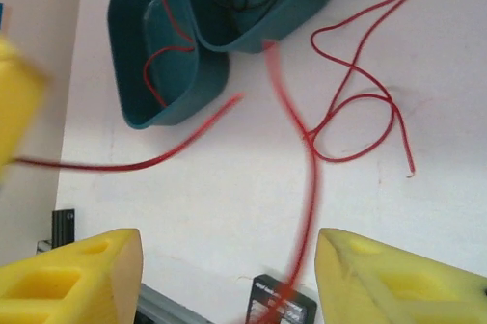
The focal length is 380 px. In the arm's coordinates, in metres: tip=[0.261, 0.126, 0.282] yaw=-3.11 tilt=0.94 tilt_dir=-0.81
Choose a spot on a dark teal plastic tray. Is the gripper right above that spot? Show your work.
Dark teal plastic tray: at (204, 72)
Spot straight below the gripper: (466, 203)
Error right in the picture ≈ -0.236 m
Error up in the picture ≈ 0.139 m
Picture right, in the arm's axes = (cos(yaw), sin(yaw)) = (cos(-3.11), sin(-3.11)) = (-1.000, -0.032)
Picture up, in the arm's axes = (-sin(yaw), cos(yaw)) = (0.032, -1.000)
Move = error right × picture right + error up × picture up = -0.236 × (-1.000, -0.032) + 0.139 × (0.032, -1.000) = (0.240, -0.131) m
New position = tip + move = (0.261, 0.126) + (0.240, -0.131) = (0.501, -0.005) m
Distance to move = √(0.240² + (-0.131)²) = 0.273 m
Lined up (within 0.02 m)? 0.273 ≥ 0.02, so no
